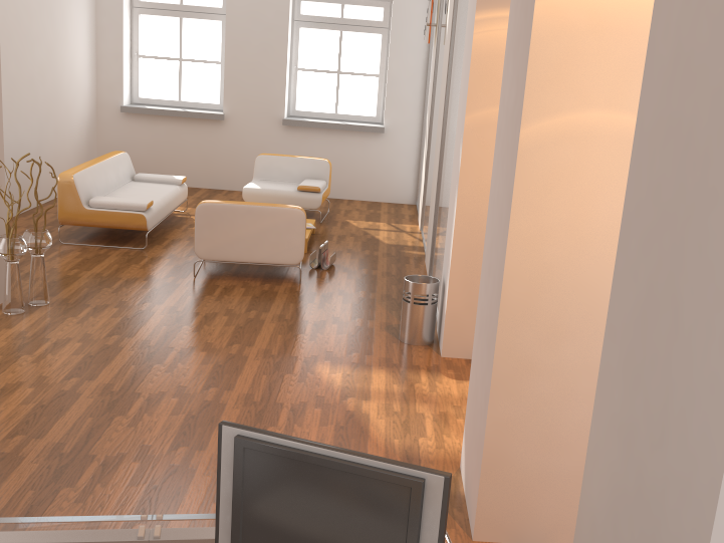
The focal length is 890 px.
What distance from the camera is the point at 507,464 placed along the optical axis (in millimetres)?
3637

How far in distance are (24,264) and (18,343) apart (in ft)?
6.77

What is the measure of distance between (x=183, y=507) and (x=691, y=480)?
291cm

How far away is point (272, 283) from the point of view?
7552 mm

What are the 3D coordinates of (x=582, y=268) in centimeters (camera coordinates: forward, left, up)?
(343, -86, 1)

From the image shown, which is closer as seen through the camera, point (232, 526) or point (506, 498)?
point (232, 526)

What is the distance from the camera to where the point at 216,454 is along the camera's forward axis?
4368 millimetres

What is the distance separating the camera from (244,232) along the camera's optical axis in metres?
7.44

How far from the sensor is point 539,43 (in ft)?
10.6

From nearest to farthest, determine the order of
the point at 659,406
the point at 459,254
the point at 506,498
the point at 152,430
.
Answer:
1. the point at 659,406
2. the point at 506,498
3. the point at 152,430
4. the point at 459,254

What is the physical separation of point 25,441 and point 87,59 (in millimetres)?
8033

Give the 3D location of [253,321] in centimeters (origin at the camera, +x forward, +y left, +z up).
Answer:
(649, 79, -37)

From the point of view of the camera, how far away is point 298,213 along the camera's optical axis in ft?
24.4

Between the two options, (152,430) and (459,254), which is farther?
(459,254)

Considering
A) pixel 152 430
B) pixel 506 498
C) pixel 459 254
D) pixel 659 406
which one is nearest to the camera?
pixel 659 406

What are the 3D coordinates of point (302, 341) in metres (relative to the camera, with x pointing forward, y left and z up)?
(6.12, 0.41, -0.48)

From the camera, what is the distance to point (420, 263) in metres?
8.67

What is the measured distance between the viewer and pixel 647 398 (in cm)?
158

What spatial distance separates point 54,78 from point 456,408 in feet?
23.6

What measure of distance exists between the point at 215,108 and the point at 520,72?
9193 millimetres

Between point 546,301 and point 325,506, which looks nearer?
point 325,506

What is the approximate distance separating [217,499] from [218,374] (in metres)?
3.49

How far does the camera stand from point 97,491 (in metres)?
3.94
